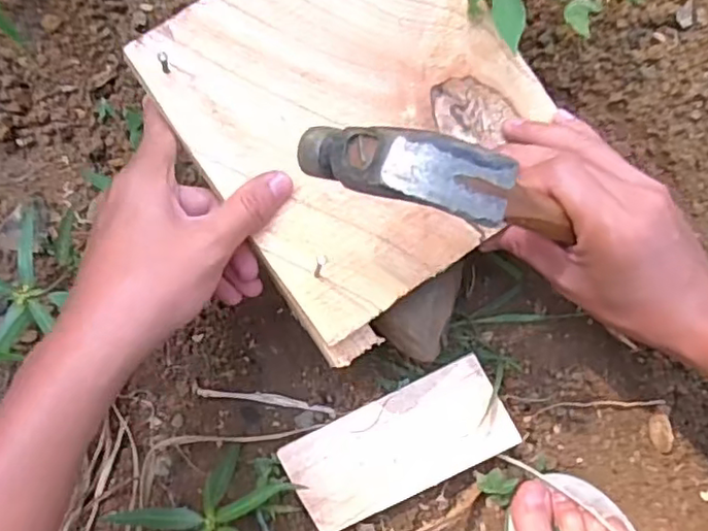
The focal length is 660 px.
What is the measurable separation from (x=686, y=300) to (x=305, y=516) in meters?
0.292

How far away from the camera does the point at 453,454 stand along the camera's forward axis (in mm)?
449

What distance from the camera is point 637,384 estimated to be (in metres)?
0.468

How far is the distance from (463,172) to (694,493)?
371 mm

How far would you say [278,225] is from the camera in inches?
14.62

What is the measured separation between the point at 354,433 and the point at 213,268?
0.598ft

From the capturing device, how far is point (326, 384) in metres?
0.474

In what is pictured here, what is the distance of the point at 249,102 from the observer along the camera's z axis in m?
0.382

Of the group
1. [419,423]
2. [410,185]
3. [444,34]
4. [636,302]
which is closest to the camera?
[410,185]

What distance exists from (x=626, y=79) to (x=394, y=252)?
19.4 centimetres

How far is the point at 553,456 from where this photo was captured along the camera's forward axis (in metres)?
0.476

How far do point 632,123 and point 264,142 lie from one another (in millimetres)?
239

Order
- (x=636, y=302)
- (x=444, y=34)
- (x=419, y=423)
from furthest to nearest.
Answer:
(x=419, y=423) → (x=444, y=34) → (x=636, y=302)

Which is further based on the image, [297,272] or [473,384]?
[473,384]

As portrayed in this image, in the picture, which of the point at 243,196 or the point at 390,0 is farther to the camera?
the point at 390,0

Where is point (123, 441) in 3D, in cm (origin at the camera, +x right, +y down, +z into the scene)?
(-16.5, 12.7, 46.4)

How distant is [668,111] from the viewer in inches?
16.93

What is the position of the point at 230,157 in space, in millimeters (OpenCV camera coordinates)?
(-68, -58, 375)

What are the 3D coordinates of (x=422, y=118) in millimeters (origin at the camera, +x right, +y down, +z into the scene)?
(41, -85, 396)

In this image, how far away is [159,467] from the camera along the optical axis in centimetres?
46.1

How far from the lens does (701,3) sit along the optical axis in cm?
41.9

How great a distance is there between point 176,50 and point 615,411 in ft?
1.254

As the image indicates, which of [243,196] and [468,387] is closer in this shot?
[243,196]
